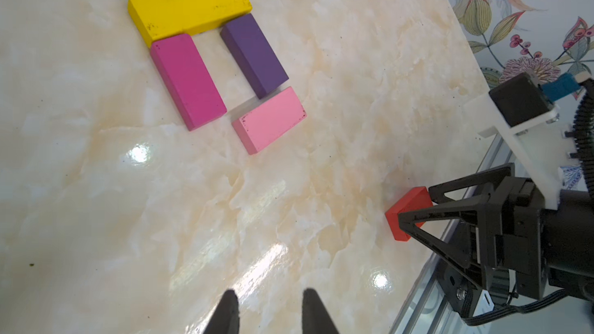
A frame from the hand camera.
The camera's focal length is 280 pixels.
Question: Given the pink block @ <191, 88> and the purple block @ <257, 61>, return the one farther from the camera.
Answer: the purple block

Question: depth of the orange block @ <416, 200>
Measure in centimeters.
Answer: 29.4 centimeters

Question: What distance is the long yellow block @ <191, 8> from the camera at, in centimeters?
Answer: 20.1 centimeters

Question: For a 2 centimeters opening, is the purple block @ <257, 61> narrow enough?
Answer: no

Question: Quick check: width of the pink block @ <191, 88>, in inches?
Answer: 1.2 inches

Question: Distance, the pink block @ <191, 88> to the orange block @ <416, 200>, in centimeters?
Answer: 25.0 centimeters

